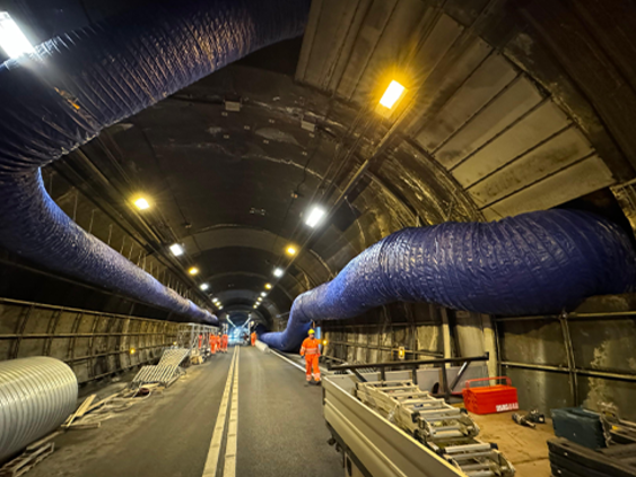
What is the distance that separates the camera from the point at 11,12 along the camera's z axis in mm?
3497

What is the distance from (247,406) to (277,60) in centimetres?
721

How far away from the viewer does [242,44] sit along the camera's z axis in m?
3.58

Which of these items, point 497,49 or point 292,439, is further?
point 292,439

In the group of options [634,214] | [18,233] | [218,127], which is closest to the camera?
[634,214]

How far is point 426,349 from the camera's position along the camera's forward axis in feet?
24.2

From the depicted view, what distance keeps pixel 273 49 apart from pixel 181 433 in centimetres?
679

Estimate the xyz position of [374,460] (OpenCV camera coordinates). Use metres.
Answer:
(0.44, 1.71, 2.21)

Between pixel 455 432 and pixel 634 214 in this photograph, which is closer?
pixel 455 432

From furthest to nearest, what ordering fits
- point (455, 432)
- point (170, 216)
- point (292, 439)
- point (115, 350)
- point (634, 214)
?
point (115, 350) > point (170, 216) > point (292, 439) > point (634, 214) > point (455, 432)

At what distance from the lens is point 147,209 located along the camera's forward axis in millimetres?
8233

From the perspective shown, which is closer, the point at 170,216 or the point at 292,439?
the point at 292,439

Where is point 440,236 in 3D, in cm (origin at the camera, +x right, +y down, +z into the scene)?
(168, -2, 391)

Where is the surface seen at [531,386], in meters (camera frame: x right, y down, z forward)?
(3.44, 2.37, 4.52)

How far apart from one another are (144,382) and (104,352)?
2748mm

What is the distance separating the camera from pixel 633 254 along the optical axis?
3232 millimetres

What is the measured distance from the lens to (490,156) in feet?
13.8

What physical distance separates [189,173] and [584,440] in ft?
27.6

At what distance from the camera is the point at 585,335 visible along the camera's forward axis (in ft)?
12.9

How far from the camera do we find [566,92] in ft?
10.3

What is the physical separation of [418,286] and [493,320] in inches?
88.2

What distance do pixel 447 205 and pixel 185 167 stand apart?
20.4 ft

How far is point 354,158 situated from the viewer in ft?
19.7
